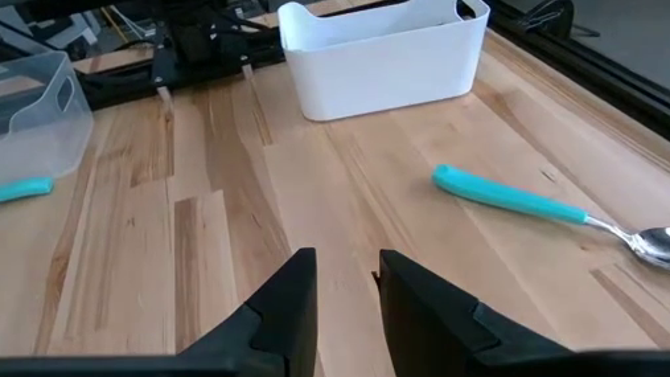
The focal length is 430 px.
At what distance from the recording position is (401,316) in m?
0.086

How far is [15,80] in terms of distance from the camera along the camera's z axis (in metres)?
0.474

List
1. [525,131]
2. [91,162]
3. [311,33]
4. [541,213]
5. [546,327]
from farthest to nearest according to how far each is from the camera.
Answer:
[311,33]
[91,162]
[525,131]
[541,213]
[546,327]

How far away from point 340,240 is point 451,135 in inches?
6.11

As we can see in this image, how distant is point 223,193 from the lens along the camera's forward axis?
0.376 m

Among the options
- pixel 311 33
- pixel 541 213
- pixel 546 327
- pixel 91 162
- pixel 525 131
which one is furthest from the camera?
pixel 311 33

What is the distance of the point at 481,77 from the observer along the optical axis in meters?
0.466

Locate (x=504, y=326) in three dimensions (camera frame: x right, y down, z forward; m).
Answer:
(0.026, 0.021, 0.067)

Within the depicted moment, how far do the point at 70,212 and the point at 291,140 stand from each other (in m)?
0.217

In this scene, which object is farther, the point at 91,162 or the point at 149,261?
the point at 91,162

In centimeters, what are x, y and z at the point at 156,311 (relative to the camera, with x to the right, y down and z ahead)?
(-12.4, 8.6, 29.0)

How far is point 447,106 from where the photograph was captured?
1.427ft

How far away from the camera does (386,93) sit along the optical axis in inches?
16.75

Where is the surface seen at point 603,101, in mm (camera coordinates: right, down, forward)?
(249, -81, 409)

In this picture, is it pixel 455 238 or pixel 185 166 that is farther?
pixel 185 166

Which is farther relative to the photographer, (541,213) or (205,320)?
(541,213)

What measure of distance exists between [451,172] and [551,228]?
8.1cm

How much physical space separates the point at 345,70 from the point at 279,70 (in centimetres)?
16.6

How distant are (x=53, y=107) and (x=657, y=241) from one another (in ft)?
1.663

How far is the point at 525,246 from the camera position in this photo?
29.8 cm

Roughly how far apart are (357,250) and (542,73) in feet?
0.976

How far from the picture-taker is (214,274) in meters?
0.310

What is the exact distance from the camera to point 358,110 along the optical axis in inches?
17.17
